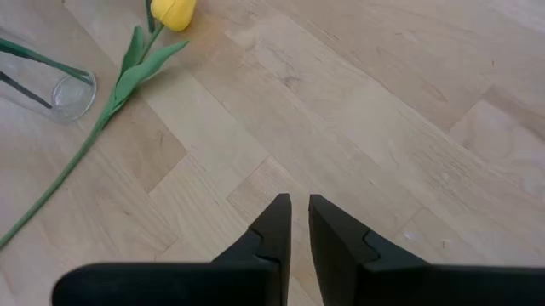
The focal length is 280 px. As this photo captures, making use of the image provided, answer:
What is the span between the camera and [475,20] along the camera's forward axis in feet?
0.663

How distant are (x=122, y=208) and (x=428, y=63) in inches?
10.50

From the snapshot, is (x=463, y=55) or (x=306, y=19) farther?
(x=306, y=19)

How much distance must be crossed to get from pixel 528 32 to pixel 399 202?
0.151 m

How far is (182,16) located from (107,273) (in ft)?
0.840

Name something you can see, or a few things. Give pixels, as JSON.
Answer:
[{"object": "yellow bud", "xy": [173, 13]}]

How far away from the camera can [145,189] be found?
22.7cm

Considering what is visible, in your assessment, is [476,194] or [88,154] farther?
[88,154]

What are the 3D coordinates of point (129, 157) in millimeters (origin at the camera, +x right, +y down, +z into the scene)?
(-126, 3, 239)

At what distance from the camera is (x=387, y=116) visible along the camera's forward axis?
19.9 cm

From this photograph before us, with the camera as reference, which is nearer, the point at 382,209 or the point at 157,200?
the point at 382,209

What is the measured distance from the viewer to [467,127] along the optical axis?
0.609 ft

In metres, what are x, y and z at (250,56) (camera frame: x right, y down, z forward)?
(-0.020, -0.084, 0.237)

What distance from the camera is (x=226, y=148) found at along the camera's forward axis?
0.724 ft

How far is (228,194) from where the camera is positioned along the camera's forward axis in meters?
0.211

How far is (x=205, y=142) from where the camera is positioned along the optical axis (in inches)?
8.90

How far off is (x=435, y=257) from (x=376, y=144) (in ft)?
0.263

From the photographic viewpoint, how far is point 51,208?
24.3 cm
